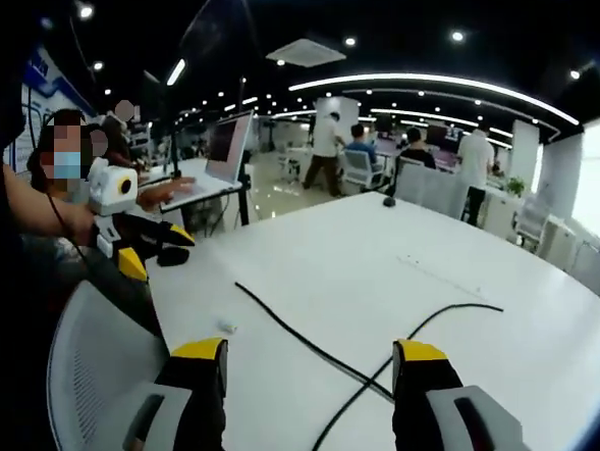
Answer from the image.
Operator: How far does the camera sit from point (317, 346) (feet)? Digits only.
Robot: 1.0
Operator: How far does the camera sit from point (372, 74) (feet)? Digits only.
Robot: 11.1
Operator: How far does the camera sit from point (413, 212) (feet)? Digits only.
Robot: 3.1
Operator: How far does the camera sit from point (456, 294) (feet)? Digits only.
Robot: 1.3
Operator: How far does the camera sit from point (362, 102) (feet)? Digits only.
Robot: 17.4
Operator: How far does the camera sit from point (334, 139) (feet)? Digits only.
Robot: 11.4
